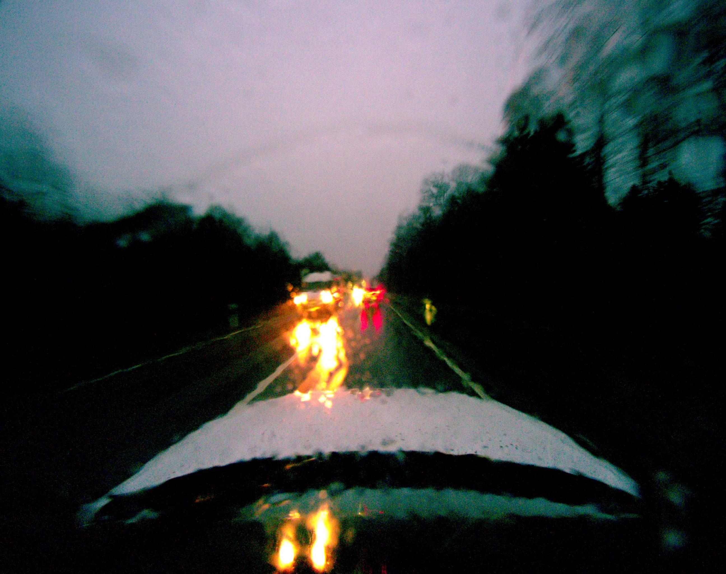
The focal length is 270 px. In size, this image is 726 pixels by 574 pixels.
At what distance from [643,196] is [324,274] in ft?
54.4

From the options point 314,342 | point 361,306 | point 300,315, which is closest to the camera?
point 314,342

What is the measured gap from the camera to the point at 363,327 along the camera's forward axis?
21.2 metres

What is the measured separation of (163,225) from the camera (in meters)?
17.2

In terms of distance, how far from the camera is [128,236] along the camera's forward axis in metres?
18.0

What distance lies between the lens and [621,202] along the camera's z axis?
12.1m

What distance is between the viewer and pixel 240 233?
76.2ft

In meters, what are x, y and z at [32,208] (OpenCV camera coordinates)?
(-11.65, -2.62, 9.44)

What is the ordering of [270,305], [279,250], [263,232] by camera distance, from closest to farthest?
1. [263,232]
2. [270,305]
3. [279,250]

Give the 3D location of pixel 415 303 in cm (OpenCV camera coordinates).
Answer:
(197, 73, 1137)

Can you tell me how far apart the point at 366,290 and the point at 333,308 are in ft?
15.3

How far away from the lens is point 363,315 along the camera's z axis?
21.4 metres

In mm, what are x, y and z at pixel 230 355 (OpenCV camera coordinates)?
(-5699, 2877, 11275)

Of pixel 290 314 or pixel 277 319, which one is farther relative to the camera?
pixel 290 314

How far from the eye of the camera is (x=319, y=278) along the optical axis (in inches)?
735

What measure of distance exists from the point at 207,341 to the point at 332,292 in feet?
30.6

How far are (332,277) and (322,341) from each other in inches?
172

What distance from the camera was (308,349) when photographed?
7005 mm

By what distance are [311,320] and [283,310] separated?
3.54 meters

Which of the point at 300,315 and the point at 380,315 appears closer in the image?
the point at 300,315

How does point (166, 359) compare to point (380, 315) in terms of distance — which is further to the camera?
point (380, 315)

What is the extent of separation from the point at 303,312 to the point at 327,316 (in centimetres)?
151

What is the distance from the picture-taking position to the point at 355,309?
70.0ft
